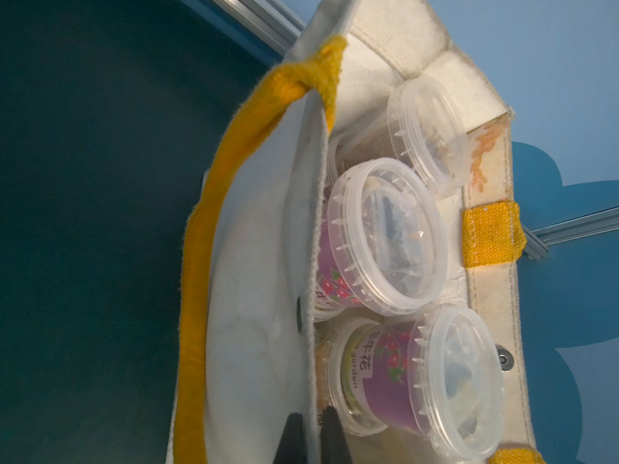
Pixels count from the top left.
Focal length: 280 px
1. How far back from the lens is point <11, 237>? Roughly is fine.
0.20 metres.
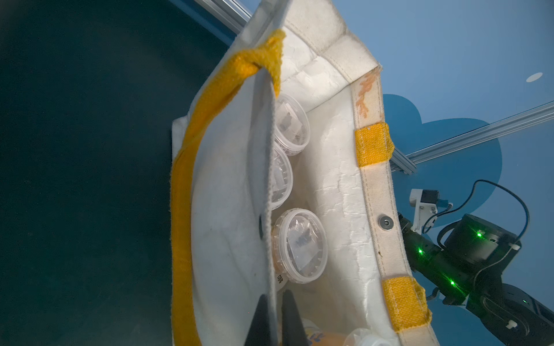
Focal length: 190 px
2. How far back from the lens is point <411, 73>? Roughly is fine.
0.50 metres.
